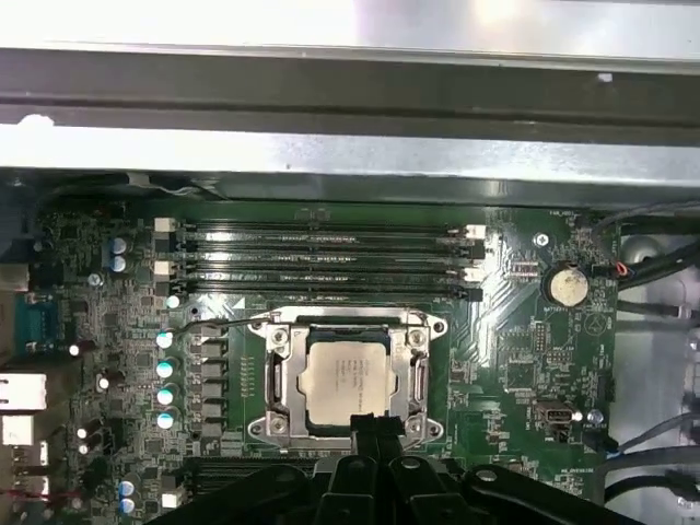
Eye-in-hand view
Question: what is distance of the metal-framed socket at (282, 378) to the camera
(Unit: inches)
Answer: 8.7 inches

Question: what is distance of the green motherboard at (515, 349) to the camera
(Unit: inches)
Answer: 9.1 inches

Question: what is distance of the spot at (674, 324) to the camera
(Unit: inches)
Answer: 9.7 inches

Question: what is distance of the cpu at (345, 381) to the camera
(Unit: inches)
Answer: 8.7 inches

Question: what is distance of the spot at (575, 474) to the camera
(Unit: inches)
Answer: 9.3 inches

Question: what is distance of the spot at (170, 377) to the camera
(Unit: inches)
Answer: 8.8 inches

